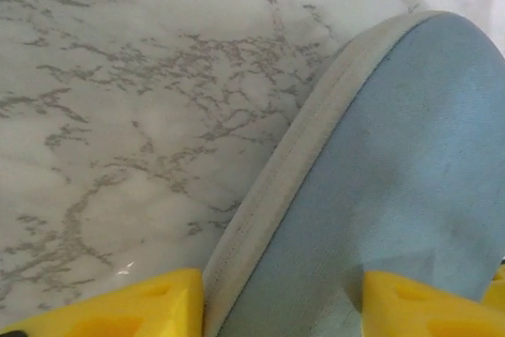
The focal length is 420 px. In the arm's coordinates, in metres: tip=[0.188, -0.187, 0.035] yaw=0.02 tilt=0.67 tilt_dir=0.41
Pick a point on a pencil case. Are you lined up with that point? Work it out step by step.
Pencil case: pixel (408, 152)
Going straight down, the gripper lands at: (282, 291)
Error right in the image ≈ 0.030 m
Error up in the image ≈ 0.030 m
Image right, in the arm's axes = (cos(yaw), sin(yaw)) = (cos(0.02), sin(0.02)) = (1.000, 0.020)
Image up, in the arm's axes = (-sin(yaw), cos(yaw)) = (-0.020, 1.000)
Move = error right × image right + error up × image up = 0.030 × (1.000, 0.020) + 0.030 × (-0.020, 1.000) = (0.029, 0.031) m
New position = tip + move = (0.188, -0.187) + (0.029, 0.031) = (0.217, -0.156) m
Length of the move = √(0.029² + 0.031²) = 0.042 m
Lined up (within 0.02 m)? 0.042 ≥ 0.02, so no
